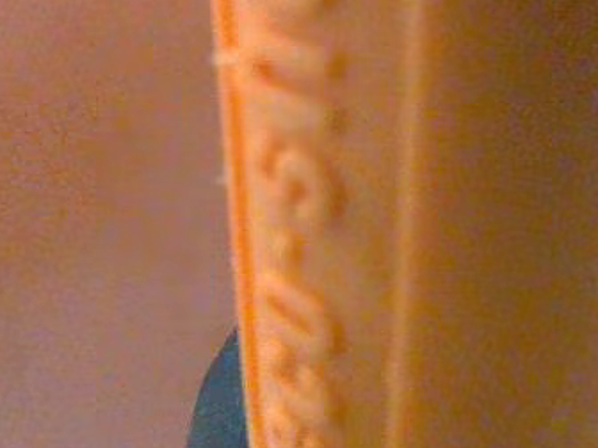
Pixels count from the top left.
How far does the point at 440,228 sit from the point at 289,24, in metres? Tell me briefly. Measured point to point, the point at 289,24 and the point at 440,228 are 0.019 metres apart.
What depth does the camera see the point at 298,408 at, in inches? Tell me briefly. Measured from the camera, the point at 298,408 is 2.7 inches away.
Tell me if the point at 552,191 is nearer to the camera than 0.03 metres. no
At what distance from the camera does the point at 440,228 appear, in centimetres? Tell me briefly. In camera coordinates, the point at 440,228 has a depth of 5.3 centimetres.
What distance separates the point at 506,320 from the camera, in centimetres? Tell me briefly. The camera sees the point at 506,320 at a depth of 5.4 centimetres.
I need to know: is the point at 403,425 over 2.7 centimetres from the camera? yes
